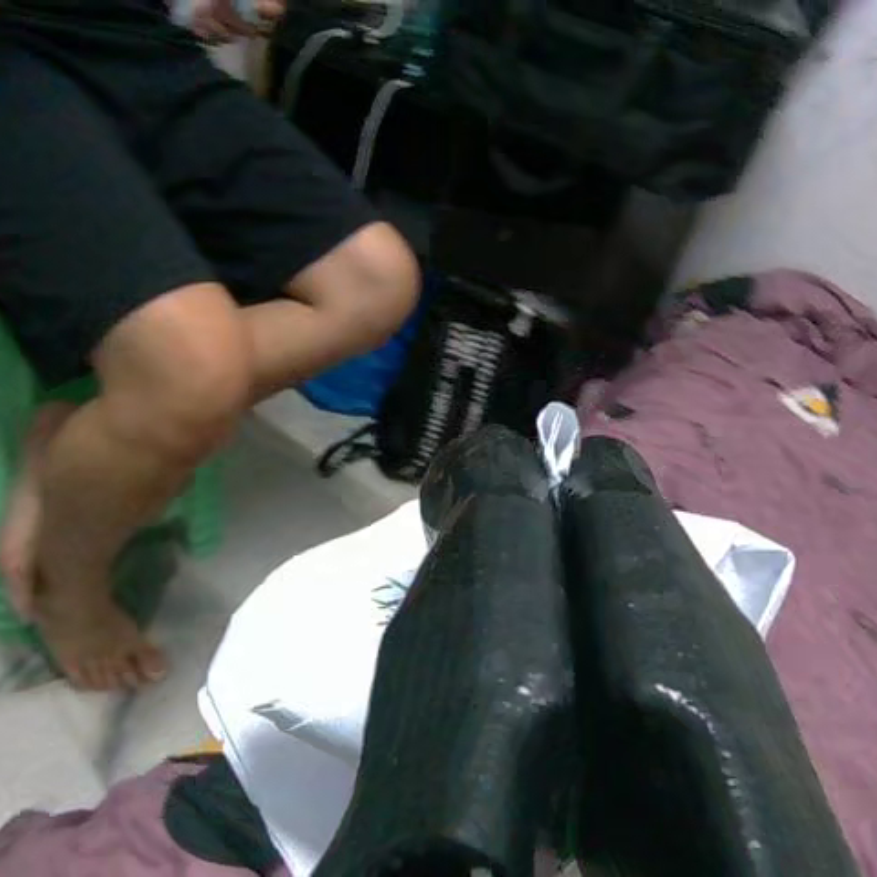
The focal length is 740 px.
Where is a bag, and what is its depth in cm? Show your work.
Location: (656, 92)
Opposite edges: (452, 100), (777, 100)
Size in the image = 777 - 452 = 325 px
True size ≈ 42.3 cm
Depth = focal length * true size / size in the image = 740 * 42.3 / 325 = 96.3 cm
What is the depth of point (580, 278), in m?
1.046
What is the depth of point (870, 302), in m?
1.168
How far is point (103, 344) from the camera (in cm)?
61.9
